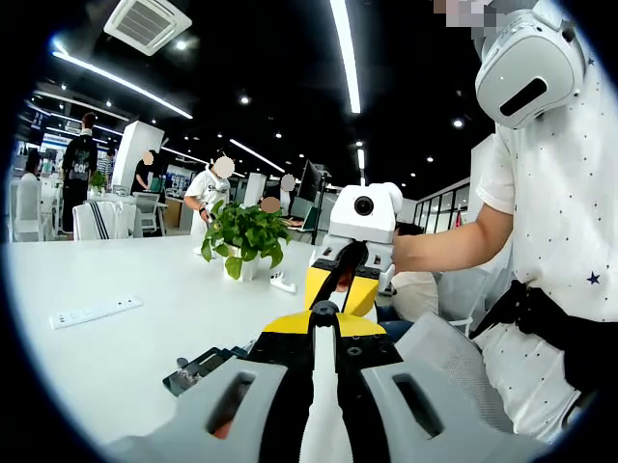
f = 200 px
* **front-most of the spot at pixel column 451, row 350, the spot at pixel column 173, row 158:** spot at pixel column 451, row 350
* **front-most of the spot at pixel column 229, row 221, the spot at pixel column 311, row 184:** spot at pixel column 229, row 221
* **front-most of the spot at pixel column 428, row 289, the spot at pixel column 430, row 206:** spot at pixel column 428, row 289
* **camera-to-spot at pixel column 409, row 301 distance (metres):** 1.060
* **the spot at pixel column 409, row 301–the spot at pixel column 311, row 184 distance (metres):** 1.440
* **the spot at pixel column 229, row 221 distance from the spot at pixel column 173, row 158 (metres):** 6.057
